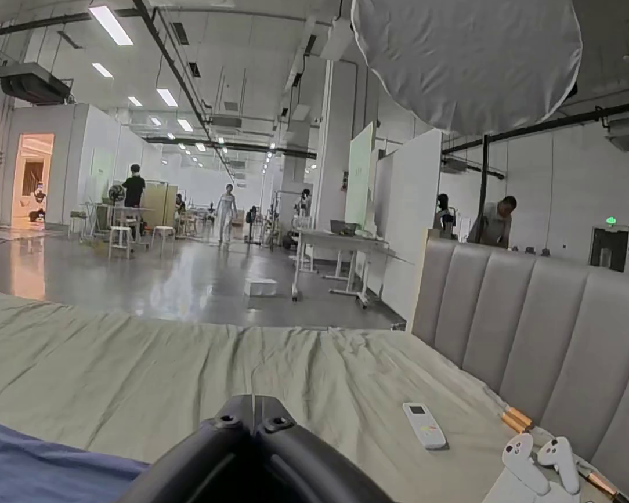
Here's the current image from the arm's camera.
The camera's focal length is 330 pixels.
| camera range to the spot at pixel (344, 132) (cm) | 600 |
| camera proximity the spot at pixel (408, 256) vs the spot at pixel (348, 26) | spot at pixel (408, 256) |
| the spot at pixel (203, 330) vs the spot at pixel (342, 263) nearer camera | spot at pixel (203, 330) |
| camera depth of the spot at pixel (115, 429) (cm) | 40 |
